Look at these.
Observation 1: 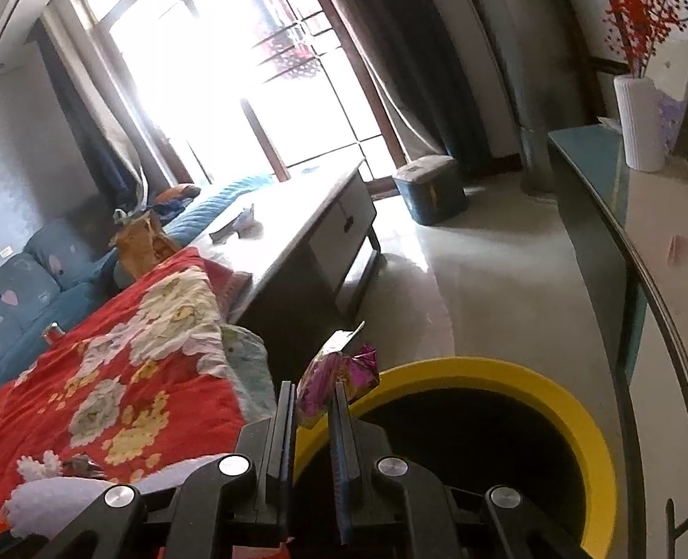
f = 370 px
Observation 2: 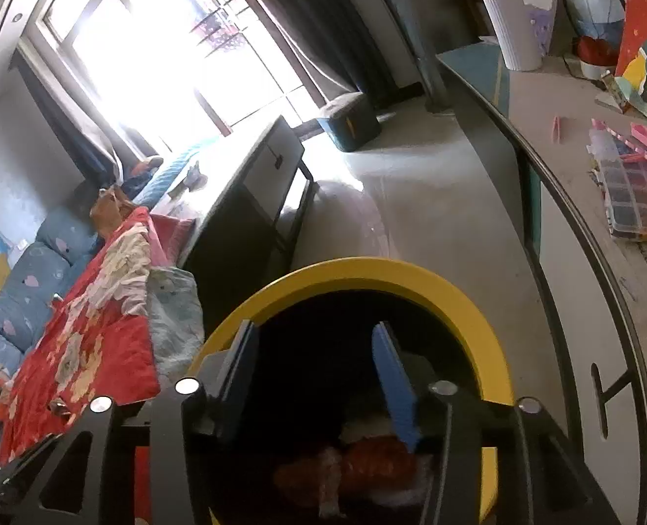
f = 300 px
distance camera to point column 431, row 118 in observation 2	1.412m
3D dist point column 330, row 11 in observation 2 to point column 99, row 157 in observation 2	2.206m
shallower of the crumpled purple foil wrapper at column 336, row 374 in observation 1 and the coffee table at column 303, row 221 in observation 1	the crumpled purple foil wrapper
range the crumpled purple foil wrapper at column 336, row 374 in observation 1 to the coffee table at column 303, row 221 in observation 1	1.028m
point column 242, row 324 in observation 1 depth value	0.765m
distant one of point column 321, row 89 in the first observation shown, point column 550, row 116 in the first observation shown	point column 321, row 89 in the first observation shown
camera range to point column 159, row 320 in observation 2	0.320m
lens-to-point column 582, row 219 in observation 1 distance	0.749m
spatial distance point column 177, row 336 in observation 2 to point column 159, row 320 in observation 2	0.029m
